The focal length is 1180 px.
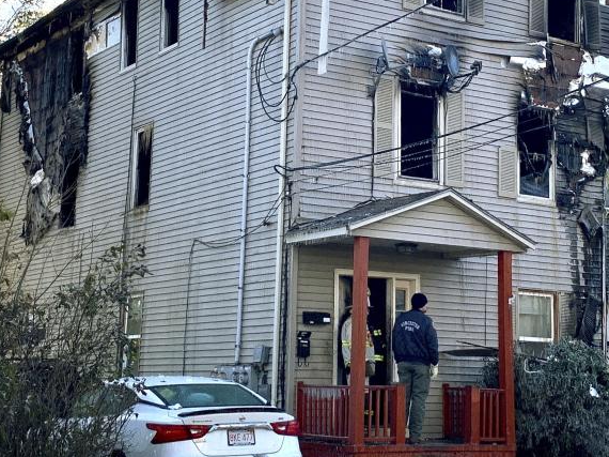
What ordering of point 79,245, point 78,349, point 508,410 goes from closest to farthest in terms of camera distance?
point 78,349 → point 508,410 → point 79,245

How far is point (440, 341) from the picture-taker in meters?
16.9

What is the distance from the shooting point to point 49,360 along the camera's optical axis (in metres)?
10.4

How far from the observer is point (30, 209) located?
23173mm

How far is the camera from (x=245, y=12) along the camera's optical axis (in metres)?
17.6

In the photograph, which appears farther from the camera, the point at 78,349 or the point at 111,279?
the point at 111,279

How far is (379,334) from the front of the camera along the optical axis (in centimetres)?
1668

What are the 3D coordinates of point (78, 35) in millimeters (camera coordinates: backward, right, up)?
(-22807, -4347, 3702)

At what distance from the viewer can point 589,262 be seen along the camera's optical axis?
1872 centimetres

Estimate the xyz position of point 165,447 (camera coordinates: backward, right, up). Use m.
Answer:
(-11.24, -1.30, -2.04)

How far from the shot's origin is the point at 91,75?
2205 centimetres

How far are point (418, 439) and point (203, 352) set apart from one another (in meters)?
3.99

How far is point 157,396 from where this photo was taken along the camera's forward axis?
469 inches

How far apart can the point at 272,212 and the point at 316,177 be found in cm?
77

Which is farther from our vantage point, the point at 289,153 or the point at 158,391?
the point at 289,153

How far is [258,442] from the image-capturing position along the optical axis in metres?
11.6

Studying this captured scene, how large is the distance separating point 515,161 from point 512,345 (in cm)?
366

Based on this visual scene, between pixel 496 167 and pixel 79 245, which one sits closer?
pixel 496 167

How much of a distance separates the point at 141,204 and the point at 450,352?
6.25 m

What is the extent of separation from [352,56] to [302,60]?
838mm

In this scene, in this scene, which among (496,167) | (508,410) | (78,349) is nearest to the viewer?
(78,349)

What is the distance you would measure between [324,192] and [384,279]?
1596 millimetres

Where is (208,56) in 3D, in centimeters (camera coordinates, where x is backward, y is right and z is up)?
(-1840, -149, 268)
